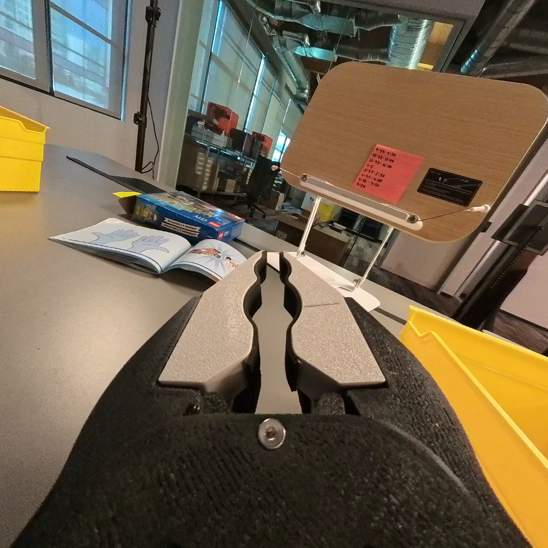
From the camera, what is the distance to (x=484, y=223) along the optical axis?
10.494 feet

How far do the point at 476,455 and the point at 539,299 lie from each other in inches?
210.37

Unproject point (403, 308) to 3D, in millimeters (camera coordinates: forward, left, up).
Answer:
(484, -273, -73)

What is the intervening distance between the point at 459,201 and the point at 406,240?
12.487 feet

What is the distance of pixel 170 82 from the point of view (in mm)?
2775

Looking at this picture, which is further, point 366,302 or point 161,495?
point 366,302

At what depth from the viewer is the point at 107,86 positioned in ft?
8.771

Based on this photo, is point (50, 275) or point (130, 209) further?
point (130, 209)

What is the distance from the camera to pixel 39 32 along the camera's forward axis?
80.98 inches

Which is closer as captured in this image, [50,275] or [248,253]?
[50,275]

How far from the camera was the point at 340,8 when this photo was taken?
2.683 m

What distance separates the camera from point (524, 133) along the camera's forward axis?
307 millimetres

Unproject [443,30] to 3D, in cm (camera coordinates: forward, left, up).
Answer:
(282.3, -208.3, 299.1)

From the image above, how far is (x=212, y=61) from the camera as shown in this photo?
3.714 meters

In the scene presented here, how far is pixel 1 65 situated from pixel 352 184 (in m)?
3.321

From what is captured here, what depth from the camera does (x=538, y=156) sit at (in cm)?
283.9

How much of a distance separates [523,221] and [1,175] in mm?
2471
